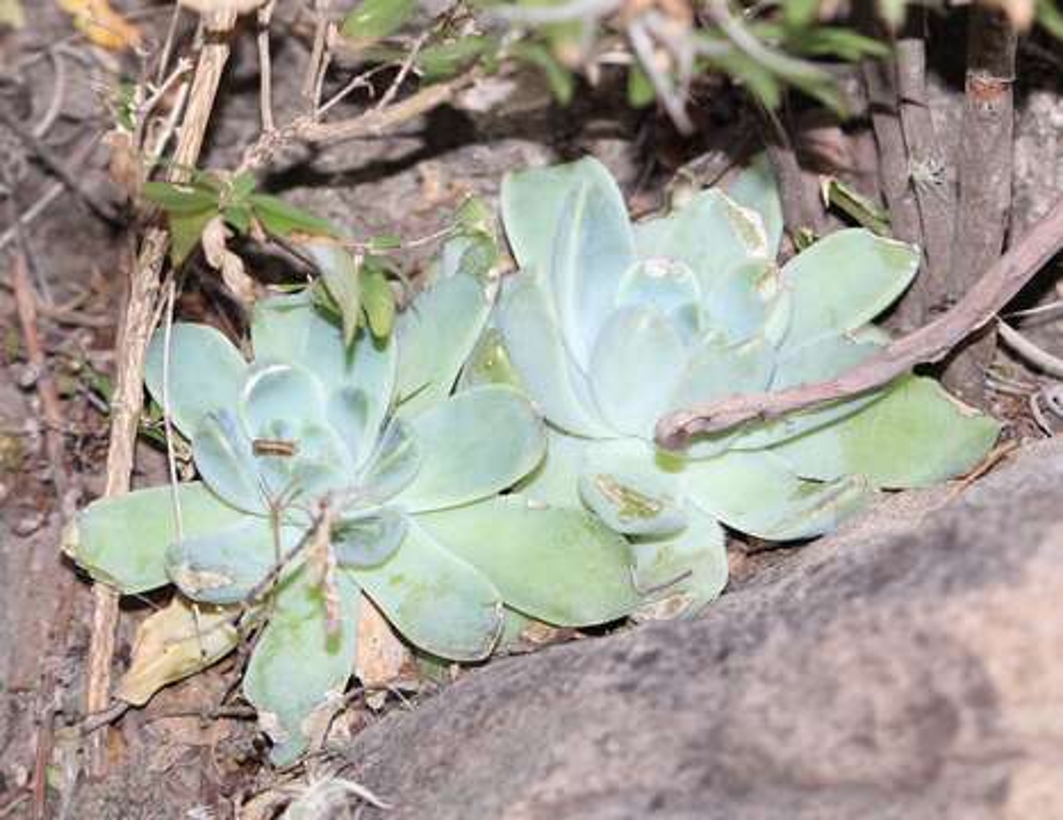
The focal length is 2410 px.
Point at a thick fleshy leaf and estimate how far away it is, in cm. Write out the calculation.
Position in the image: (897, 440)
Opposite edges: (775, 452), (998, 424)
Span in the image = sqrt((998 - 775)**2 + (452 - 424)**2) = 225 px
Actual span ~ 6.8 cm
Depth = focal length * actual span / span in the image = 2410 * 6.8 / 225 = 72.8 cm
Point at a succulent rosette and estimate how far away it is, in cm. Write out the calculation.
Position in the image: (351, 499)
Opposite edges: (92, 504), (624, 545)
Span in the image = sqrt((624 - 92)**2 + (545 - 504)**2) = 534 px
Actual span ~ 15.8 cm
Depth = focal length * actual span / span in the image = 2410 * 15.8 / 534 = 71.3 cm
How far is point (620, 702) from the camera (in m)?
0.640
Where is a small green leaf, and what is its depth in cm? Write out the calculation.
Position in the image: (301, 661)
Opposite edges: (274, 761), (338, 572)
Span in the image = sqrt((338 - 274)**2 + (761 - 572)**2) = 200 px
Actual span ~ 5.9 cm
Depth = focal length * actual span / span in the image = 2410 * 5.9 / 200 = 71.1 cm
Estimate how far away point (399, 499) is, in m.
0.720
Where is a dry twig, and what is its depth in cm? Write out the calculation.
Position in the image: (133, 356)
Opposite edges: (92, 773), (215, 21)
Span in the image = sqrt((215 - 92)**2 + (773 - 21)**2) = 762 px
Actual span ~ 23.6 cm
Depth = focal length * actual span / span in the image = 2410 * 23.6 / 762 = 74.6 cm
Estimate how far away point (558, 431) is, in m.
0.738
